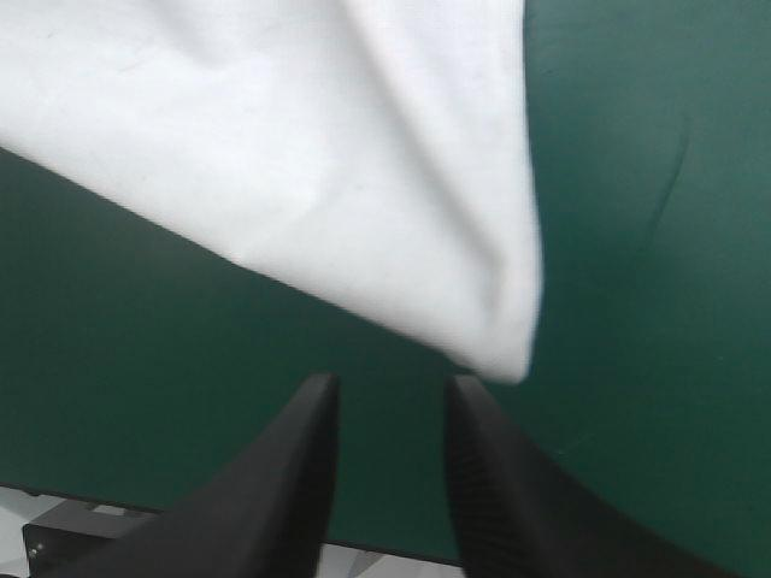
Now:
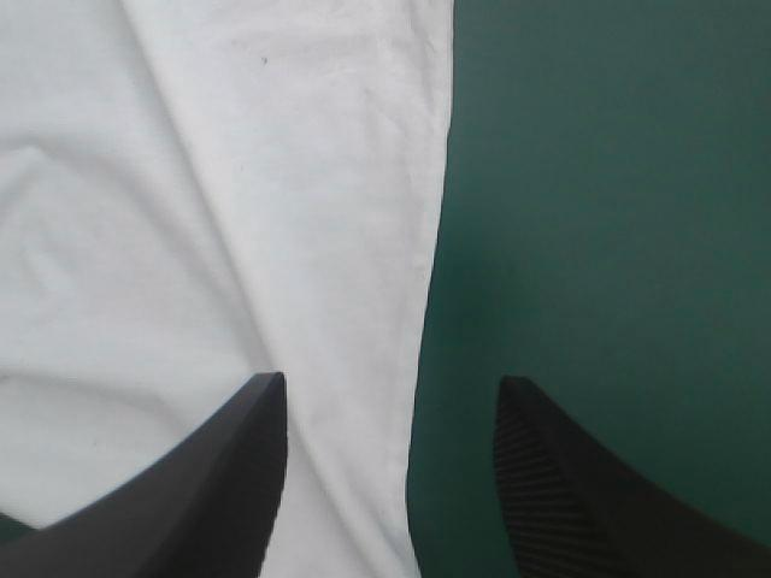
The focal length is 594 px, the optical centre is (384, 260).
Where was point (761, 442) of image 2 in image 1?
out of view
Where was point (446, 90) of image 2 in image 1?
out of view
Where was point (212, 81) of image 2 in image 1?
out of view
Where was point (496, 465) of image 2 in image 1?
on the gripper
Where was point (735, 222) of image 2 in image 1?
out of view
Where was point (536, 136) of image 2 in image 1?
out of view
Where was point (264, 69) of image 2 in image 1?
out of view
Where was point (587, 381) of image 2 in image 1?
out of view
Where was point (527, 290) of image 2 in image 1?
out of view
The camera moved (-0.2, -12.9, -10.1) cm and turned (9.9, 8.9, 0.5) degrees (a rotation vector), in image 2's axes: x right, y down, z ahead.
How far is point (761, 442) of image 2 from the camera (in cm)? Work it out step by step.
Same point in image 1: out of view, so can't triangulate
Estimated depth ≈ 26.4 cm
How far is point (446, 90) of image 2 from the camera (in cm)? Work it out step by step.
Same point in image 1: out of view, so can't triangulate
Estimated depth ≈ 26.6 cm
